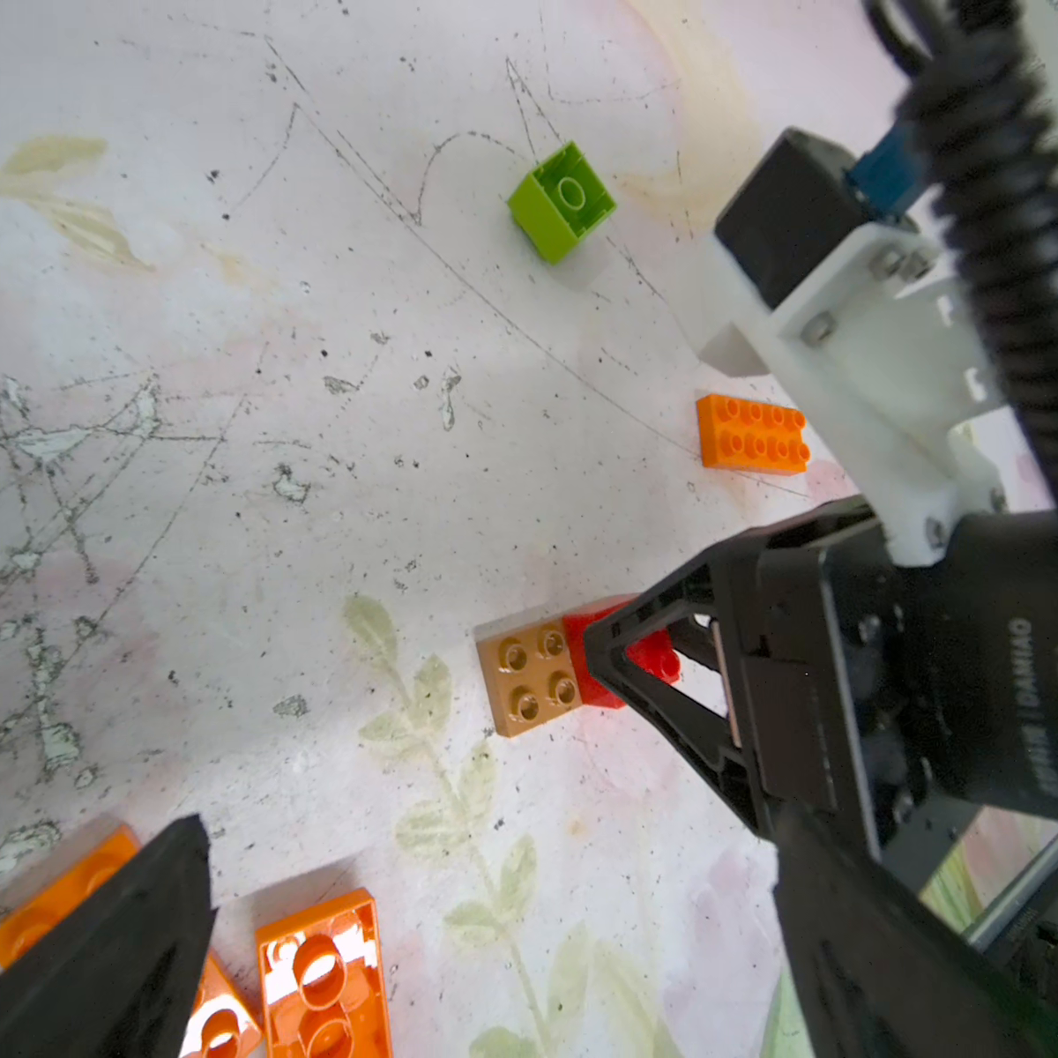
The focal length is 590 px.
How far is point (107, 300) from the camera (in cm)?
17.7
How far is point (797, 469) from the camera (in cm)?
30.1
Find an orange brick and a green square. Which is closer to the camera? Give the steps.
Orange brick: pixel (752, 435), depth ≈ 28.7 cm
Green square: pixel (558, 204), depth ≈ 24.3 cm
Depths: 24.3 < 28.7
Answer: green square
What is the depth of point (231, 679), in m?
0.175
